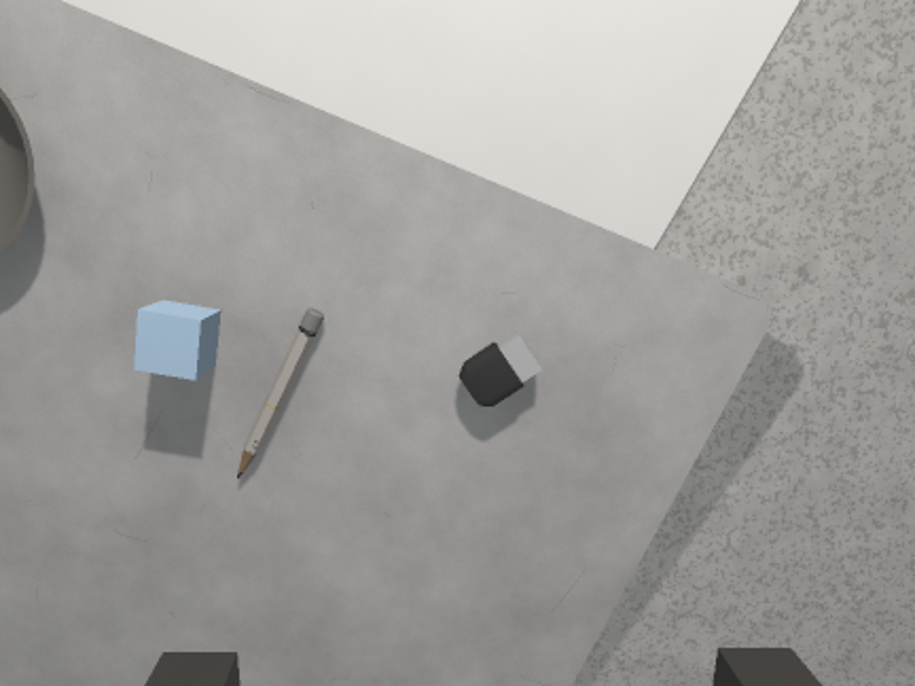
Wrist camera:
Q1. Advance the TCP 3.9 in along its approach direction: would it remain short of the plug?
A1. yep

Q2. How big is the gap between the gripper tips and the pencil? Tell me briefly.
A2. 10.4 in, roughly.

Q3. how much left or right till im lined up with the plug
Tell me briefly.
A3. Estimate: 1.3 in to the right.

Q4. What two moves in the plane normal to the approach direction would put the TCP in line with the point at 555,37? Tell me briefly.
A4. About 2.3 in to the right and 5.9 in up.

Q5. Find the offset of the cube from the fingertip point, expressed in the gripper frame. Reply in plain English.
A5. 5.1 in to the left, 0.3 in up and 9.1 in forward, relative to the hand.

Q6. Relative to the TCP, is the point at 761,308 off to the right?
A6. yep

